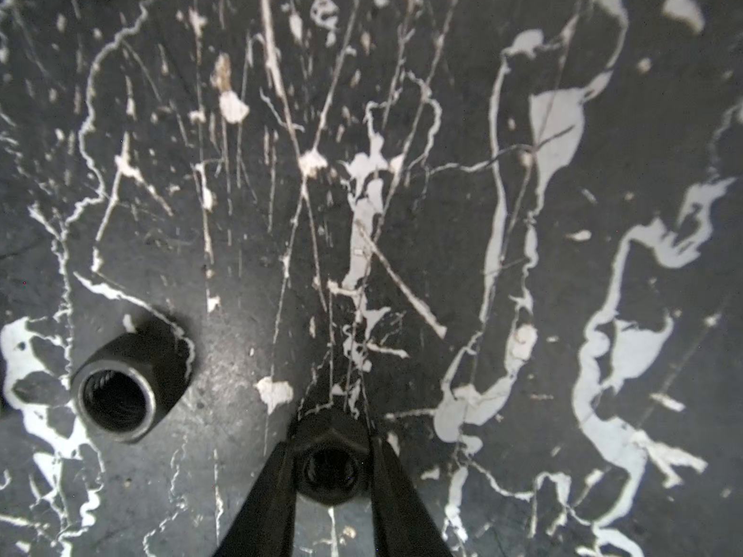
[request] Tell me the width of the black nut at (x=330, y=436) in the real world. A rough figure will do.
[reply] About 2 centimetres
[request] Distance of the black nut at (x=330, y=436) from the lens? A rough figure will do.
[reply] About 9 centimetres
